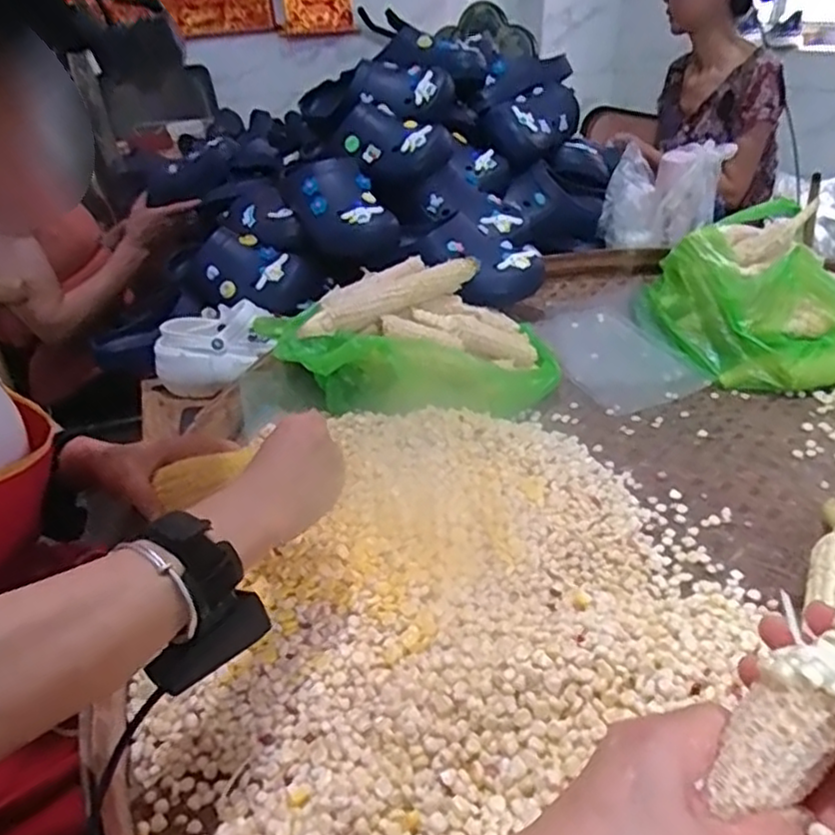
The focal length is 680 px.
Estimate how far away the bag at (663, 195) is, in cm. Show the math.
Endpoints: (606, 245), (735, 145)
True span: about 27.9 cm
Apparent span = sqrt((735 - 606)^2 + (245 - 145)^2) = 163 px
Depth = focal length * true span / apparent span = 680 * 27.9 / 163 = 116.4 cm
